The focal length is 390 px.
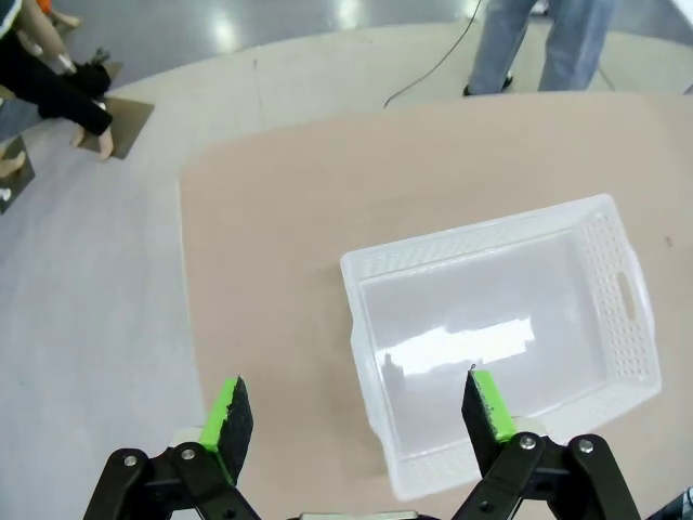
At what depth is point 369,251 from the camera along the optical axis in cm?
32.4

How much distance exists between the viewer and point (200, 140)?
1392mm

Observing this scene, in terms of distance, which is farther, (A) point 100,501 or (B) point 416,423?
(B) point 416,423

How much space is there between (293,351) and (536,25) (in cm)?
193.0

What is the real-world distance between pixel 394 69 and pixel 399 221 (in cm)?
126.6

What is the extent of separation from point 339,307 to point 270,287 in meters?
0.073

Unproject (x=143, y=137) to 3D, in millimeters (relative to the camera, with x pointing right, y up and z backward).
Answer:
(-832, 529, -1410)

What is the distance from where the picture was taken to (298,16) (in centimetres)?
151.5

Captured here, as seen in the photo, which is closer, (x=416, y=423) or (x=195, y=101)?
(x=416, y=423)

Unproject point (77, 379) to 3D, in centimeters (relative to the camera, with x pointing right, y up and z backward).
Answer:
(-102.8, -43.7, -121.4)

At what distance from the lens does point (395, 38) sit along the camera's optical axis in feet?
4.800

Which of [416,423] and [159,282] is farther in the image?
[159,282]

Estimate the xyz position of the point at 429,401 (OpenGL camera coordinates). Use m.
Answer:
(0.082, -0.133, -0.365)

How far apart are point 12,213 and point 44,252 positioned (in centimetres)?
36.8

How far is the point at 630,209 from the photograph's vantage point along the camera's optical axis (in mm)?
401

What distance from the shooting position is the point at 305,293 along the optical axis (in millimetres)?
391

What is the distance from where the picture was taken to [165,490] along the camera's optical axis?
94mm

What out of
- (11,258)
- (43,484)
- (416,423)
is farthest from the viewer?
(11,258)

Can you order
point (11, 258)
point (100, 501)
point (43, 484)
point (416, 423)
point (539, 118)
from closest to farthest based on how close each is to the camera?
point (100, 501)
point (416, 423)
point (539, 118)
point (43, 484)
point (11, 258)

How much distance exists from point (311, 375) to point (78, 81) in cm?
178.4

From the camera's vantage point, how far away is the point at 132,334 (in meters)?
1.246

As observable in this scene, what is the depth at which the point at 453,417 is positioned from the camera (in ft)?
1.182

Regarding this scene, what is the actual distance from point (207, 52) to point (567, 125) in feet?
5.196
